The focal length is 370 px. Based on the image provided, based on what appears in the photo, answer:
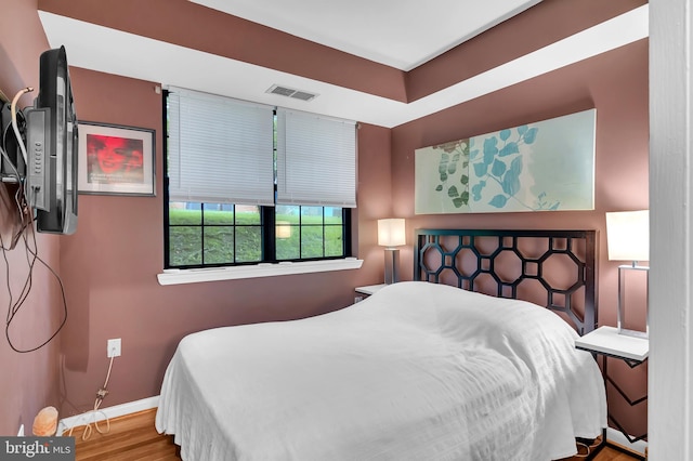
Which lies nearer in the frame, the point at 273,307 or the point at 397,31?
the point at 397,31

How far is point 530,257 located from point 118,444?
116 inches

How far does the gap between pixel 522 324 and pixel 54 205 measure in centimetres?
226

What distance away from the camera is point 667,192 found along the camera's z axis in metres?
0.41

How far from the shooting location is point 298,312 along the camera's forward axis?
327cm

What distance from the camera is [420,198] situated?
3.44 metres

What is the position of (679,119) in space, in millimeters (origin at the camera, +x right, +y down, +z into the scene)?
(360, -120, 395)

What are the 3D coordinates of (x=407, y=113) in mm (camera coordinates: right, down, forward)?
(565, -1085, 3377)

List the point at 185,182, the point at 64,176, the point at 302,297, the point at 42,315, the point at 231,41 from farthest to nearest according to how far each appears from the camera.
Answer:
the point at 302,297 → the point at 185,182 → the point at 231,41 → the point at 42,315 → the point at 64,176

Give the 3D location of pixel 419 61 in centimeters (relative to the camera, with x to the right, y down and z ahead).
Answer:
(59, -137, 296)

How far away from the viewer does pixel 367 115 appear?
344 centimetres

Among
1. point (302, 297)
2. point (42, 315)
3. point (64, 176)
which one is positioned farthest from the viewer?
point (302, 297)

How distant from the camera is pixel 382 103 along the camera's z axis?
311 cm

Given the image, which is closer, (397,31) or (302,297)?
(397,31)

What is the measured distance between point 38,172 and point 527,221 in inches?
108

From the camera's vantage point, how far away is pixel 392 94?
3.04 meters

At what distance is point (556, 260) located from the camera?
97.8 inches

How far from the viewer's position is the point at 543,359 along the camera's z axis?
6.43 ft

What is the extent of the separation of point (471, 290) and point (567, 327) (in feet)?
2.69

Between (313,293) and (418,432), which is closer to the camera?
(418,432)

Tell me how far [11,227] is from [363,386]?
5.04 feet

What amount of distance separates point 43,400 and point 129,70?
2043 mm

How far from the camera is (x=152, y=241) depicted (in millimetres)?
2654
